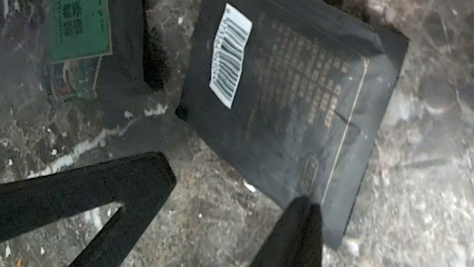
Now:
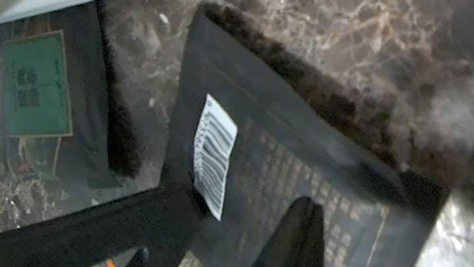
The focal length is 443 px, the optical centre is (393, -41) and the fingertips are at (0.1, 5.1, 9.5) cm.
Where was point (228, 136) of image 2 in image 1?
[243, 32]
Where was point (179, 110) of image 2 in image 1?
[203, 21]
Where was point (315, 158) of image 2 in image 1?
[315, 33]
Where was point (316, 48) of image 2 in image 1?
out of view
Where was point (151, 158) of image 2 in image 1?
[178, 65]
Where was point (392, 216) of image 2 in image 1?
[372, 65]
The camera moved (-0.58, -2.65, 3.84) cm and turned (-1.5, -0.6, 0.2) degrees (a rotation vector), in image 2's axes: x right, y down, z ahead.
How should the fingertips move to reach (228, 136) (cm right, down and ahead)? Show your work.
In image 1: (243, 32)
Lens distortion: small
Corrected for the turn = (243, 32) rotated by (1.5, 0.6, -0.2) degrees = (249, 20)
Parallax in y = 20 − 136 = -116 px
Pixels from centre = 20 − (-41) = 61 px
Depth = (focal length × move down − pixels from centre × move ahead) / parallax = (443 × (-2.65) − 61 × 3.84) / (-116) = (-1173.95 − 234.24) / (-116) = -1408.19 / (-116) = 12.1 cm
Right of the camera ≈ -4.5 cm
Down from the camera ≈ 4.5 cm
Offset = (right, down, depth) − fingertips = (-4.5, 4.5, 12.1) − (0.1, 5.1, 9.5) = (-4.6, -0.6, 2.6) cm
Between the fingers? no
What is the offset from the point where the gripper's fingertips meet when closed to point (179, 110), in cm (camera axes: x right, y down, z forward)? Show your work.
In image 1: (203, 21)
Lens distortion: small
Corrected for the turn = (203, 21) rotated by (1.5, 0.6, -0.2) degrees = (209, 10)
Parallax in y = 10 − 110 = -100 px
Pixels from centre = 10 − (-41) = 51 px
Depth = (focal length × move down − pixels from centre × move ahead) / parallax = (443 × (-2.65) − 51 × 3.84) / (-100) = (-1173.95 − 195.84) / (-100) = -1369.79 / (-100) = 13.7 cm
Right of the camera ≈ -6.6 cm
Down from the camera ≈ 4.4 cm
Offset = (right, down, depth) − fingertips = (-6.6, 4.4, 13.7) − (0.1, 5.1, 9.5) = (-6.7, -0.7, 4.2) cm
Between the fingers? no
